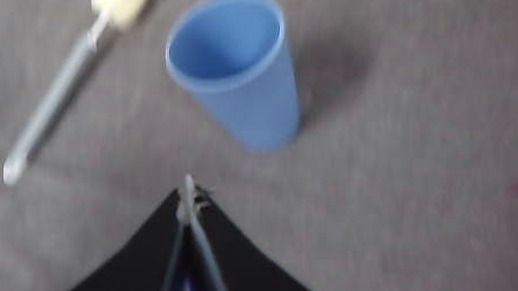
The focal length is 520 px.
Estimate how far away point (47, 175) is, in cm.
48.1
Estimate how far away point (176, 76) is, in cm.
32.9
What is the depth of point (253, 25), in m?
0.368
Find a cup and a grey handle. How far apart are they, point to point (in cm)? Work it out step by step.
Cup: pixel (227, 54), depth: about 39.7 cm
Grey handle: pixel (83, 52), depth: about 54.0 cm
Offset across the image: about 14.0 cm
Depth offset = 54.0 - 39.7 = 14.3 cm
Total distance = sqrt(offset across the image^2 + depth offset^2) = sqrt(14.0^2 + 14.3^2) = 20.0 cm
